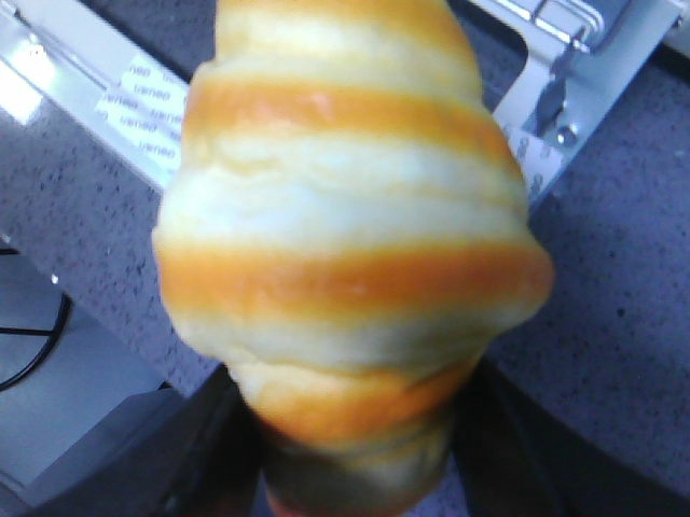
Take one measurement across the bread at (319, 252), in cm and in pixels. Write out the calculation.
Physical span ≈ 7.5 cm
Opposite edges: (169, 313), (519, 172)
Span in pixels = √((519 − 169)² + (313 − 172)²) = 377 px
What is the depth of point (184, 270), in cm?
9.3
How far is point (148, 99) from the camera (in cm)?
22.1
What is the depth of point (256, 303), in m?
0.089
